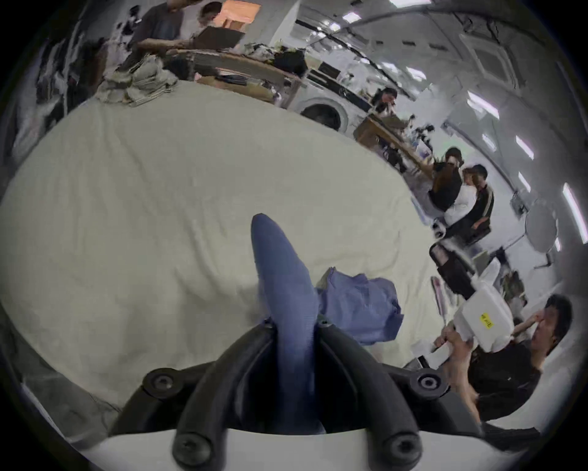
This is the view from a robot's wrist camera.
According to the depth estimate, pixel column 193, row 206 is 26.0 cm from the camera.
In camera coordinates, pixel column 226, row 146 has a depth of 37.8 cm.
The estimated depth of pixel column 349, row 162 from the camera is 68.2 cm.
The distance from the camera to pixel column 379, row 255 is 42.9 cm.
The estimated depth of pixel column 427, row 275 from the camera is 52.6 cm.
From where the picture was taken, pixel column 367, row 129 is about 124.1 cm away.
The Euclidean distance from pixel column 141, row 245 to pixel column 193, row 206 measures 10.8 cm.
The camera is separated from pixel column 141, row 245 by 18.9 cm.
